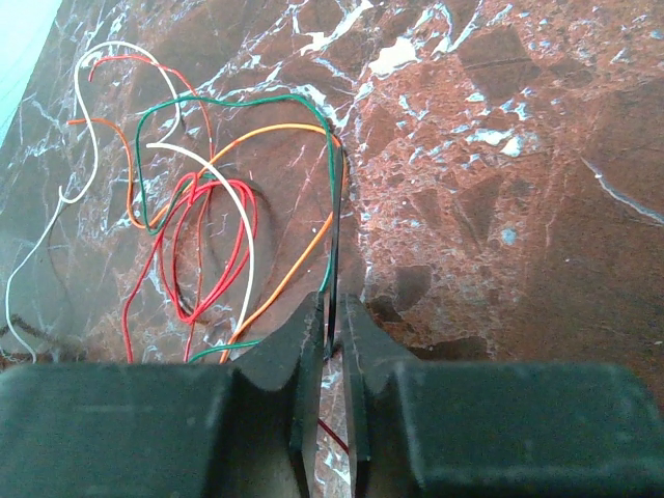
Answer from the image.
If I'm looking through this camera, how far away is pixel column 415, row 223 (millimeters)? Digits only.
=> 145
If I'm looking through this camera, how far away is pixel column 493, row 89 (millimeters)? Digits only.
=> 139
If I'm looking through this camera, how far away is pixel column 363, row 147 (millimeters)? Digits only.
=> 168
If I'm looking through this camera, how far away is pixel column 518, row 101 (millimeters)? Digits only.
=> 133
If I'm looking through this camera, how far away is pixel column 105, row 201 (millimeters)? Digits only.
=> 304
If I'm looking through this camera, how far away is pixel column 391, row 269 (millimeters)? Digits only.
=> 147
